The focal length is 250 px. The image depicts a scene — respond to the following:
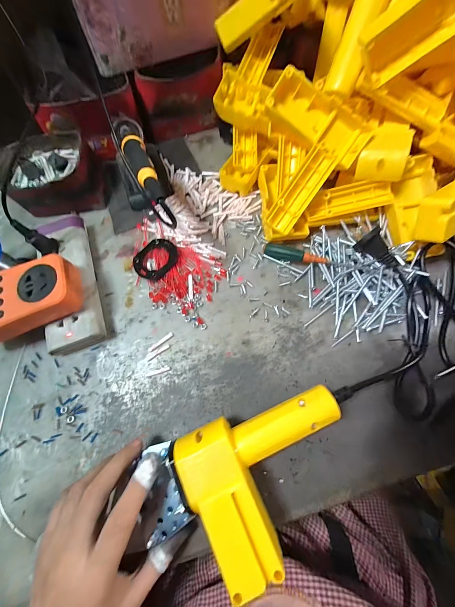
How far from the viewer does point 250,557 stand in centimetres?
18.8

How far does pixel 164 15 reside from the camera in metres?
0.300

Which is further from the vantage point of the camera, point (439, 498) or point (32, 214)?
point (439, 498)

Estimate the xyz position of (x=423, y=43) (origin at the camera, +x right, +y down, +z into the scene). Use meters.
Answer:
(0.182, -0.241, 0.237)

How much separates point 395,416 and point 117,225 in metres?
0.405

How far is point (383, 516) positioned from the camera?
36.1cm

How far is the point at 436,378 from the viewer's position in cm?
26.6

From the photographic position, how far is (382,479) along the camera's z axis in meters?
0.244

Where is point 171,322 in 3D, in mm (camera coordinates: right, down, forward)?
(-67, 23, 305)

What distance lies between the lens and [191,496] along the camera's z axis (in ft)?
0.654

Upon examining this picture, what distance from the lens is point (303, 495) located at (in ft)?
0.785

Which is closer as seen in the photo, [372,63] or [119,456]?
[119,456]

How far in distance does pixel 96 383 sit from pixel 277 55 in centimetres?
52.7

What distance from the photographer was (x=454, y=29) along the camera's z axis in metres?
0.224

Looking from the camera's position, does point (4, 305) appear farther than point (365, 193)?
No

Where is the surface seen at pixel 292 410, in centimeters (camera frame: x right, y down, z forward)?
(5.8, 9.6, 22.8)

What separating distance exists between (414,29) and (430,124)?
0.279 ft

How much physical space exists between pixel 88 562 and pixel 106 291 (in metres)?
0.248

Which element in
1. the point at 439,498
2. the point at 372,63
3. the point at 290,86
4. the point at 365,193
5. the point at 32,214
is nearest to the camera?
the point at 372,63

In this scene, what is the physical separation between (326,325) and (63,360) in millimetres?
305

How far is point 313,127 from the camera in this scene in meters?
0.293

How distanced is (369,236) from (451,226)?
0.228 feet

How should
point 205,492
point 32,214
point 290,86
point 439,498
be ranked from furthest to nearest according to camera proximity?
point 439,498
point 32,214
point 290,86
point 205,492
